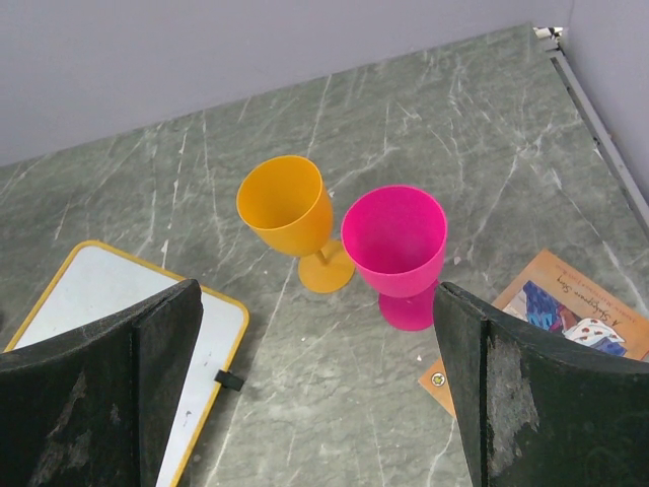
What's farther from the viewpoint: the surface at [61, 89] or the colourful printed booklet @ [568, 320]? The surface at [61, 89].
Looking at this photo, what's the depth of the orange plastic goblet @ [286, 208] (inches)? Around 16.9 in.
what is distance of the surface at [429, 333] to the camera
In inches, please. Around 17.0 in.
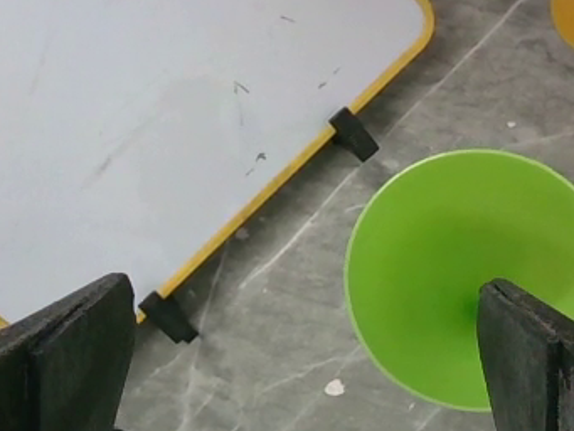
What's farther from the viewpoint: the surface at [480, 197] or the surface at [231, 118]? The surface at [231, 118].
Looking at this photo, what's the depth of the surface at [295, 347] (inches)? Around 14.9 in.
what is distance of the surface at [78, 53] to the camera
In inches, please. Around 13.8 in.
